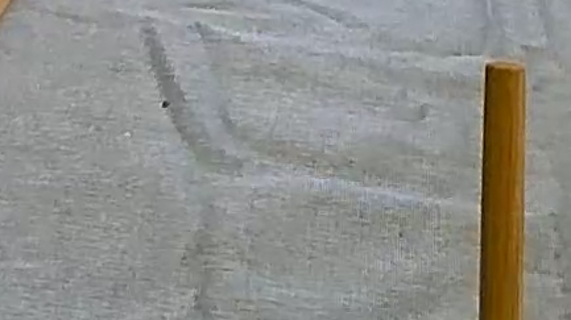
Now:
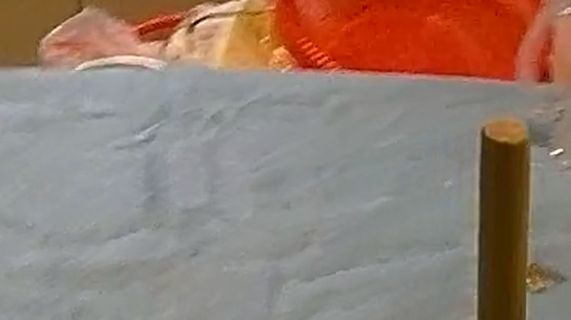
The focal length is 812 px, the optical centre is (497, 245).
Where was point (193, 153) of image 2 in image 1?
[522, 0]
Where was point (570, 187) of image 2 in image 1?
out of view
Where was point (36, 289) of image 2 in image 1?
[373, 81]
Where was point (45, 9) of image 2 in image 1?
out of view
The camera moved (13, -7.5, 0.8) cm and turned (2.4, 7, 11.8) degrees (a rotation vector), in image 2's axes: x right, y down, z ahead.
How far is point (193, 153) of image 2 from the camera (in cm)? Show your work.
In image 1: (522, 0)
Lens distortion: too large to triangulate
Depth by eye ≈ 53.4 cm
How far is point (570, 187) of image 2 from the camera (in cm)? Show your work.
In image 1: out of view, so can't triangulate
Depth by eye ≈ 61.9 cm
